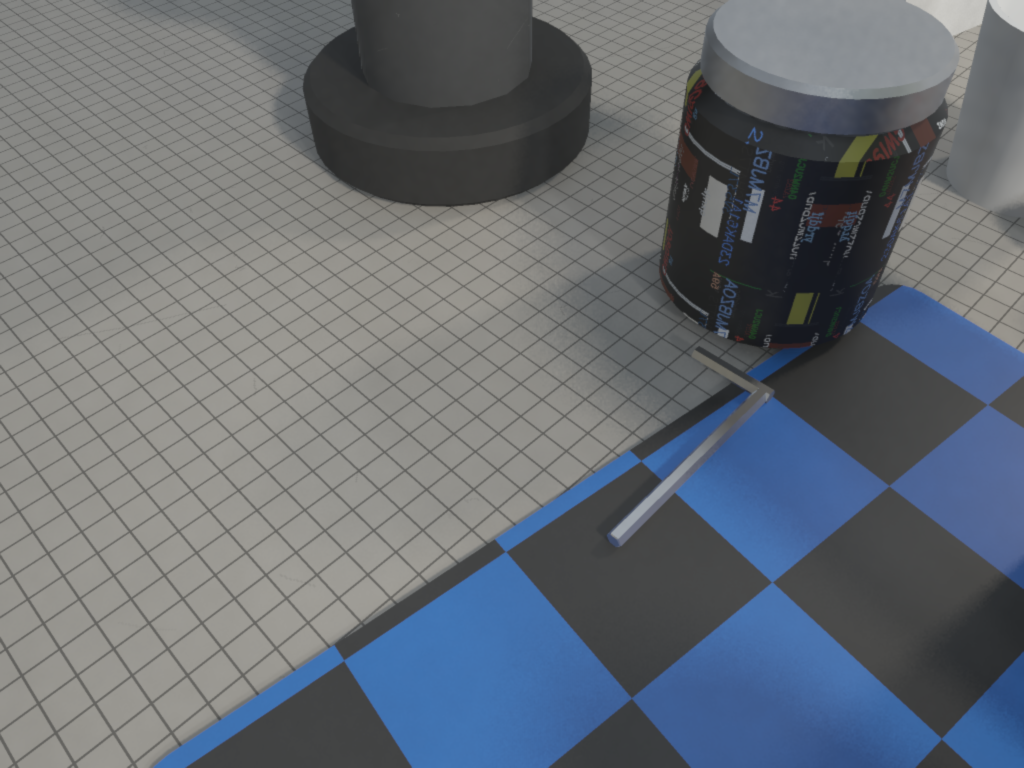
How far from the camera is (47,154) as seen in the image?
1.321 feet

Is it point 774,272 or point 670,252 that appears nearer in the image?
point 774,272

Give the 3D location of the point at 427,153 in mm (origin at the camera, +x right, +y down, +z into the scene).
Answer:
(-36, -97, 344)

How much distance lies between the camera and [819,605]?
0.234 m

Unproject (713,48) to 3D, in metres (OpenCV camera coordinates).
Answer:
(0.061, -0.102, 0.247)

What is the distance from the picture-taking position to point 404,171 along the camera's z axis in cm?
35.3

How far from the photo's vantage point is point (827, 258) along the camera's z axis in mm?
264

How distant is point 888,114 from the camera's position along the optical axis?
0.758 ft

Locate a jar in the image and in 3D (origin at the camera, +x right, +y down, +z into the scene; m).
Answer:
(800, 163), at (0.085, -0.065, 0.240)

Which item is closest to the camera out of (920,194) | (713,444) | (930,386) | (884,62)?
(884,62)

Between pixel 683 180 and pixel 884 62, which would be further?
pixel 683 180

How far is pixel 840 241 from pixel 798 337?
0.140ft

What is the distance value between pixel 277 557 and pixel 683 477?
129mm

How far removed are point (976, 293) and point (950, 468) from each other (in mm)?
96

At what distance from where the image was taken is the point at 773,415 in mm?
282

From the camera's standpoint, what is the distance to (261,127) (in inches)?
16.40

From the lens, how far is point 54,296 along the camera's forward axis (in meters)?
0.331

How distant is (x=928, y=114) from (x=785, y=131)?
0.042 metres
